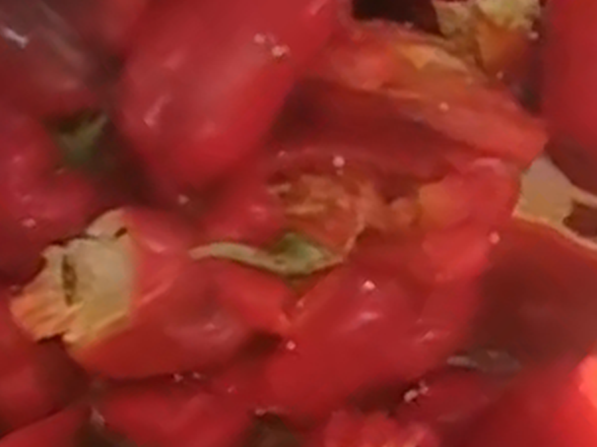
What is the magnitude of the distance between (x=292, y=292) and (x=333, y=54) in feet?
0.334

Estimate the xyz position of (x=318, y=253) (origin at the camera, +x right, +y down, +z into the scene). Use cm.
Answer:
(0.8, 1.2, 47.9)

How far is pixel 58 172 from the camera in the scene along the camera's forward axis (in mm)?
520

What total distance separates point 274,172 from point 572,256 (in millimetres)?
133

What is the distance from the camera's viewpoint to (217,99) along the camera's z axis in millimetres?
465

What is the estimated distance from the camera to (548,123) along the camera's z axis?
1.668ft

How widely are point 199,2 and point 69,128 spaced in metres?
0.094

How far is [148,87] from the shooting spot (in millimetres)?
473

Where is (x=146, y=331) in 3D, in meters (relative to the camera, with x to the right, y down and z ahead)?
(-0.068, 0.048, 0.524)

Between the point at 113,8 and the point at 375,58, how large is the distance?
4.70 inches

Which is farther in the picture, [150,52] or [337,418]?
[337,418]

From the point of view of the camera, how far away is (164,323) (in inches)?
20.36

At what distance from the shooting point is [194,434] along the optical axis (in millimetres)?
542

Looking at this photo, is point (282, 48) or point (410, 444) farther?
point (410, 444)

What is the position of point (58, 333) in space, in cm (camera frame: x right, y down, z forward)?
(-11.0, 5.0, 53.5)

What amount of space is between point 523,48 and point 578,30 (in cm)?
6.1

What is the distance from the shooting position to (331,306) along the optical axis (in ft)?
1.714

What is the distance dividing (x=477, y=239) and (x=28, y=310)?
8.45 inches

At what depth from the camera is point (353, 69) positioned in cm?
48.5

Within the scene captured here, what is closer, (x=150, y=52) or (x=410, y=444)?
(x=150, y=52)

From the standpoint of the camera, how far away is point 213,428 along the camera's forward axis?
1.791 feet
